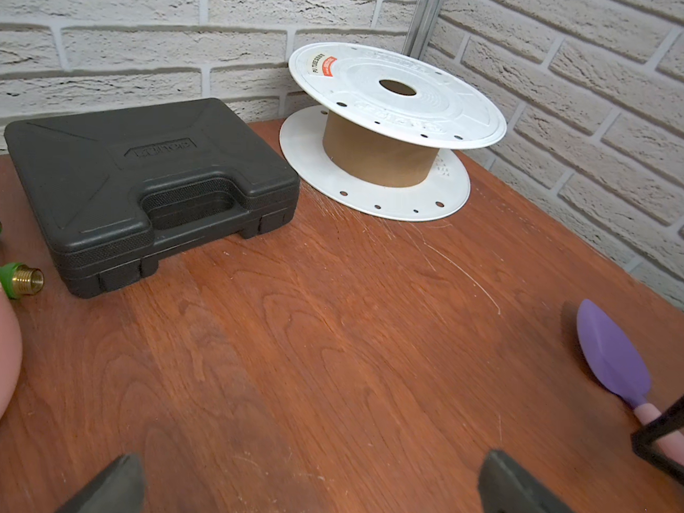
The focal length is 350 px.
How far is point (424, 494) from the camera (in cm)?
25.2
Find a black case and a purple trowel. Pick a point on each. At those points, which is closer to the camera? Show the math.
Black case: pixel (144, 181), depth ≈ 31.5 cm
Purple trowel: pixel (616, 362), depth ≈ 36.2 cm
Compare the depths: 31.5 < 36.2
Closer to the camera: black case
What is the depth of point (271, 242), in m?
0.377
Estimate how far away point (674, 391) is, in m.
0.361
